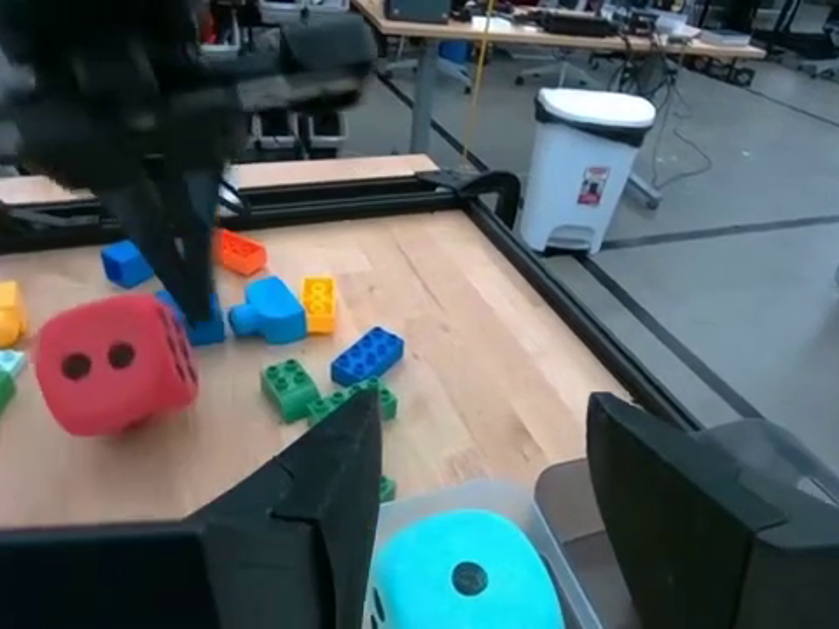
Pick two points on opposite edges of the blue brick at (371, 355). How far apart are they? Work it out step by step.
Physical size ≈ 6.7 cm
Opposite edges: (338, 383), (396, 336)
Size in the image = √((396 - 338)² + (383 - 336)²) = 75 px
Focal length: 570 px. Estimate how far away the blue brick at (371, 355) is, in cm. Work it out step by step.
Depth = focal length × physical size / size in the image = 570 × 6.7 / 75 = 50.9 cm
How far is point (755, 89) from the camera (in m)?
4.959
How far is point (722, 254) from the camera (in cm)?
254.8
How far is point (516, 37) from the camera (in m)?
2.142
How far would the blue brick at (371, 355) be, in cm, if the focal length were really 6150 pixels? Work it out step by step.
Depth = focal length × physical size / size in the image = 6150 × 6.7 / 75 = 549.4 cm
